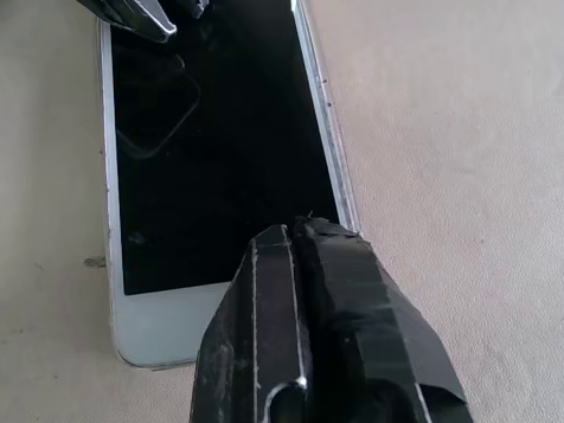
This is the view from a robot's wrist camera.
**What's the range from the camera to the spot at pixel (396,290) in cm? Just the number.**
7.0

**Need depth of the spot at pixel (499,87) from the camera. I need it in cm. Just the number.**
13.0

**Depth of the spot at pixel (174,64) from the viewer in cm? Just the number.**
11.6

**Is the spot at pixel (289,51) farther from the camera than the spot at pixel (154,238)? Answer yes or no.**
Yes

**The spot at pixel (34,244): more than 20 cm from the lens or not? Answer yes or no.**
No

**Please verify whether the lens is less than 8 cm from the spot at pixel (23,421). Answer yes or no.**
No

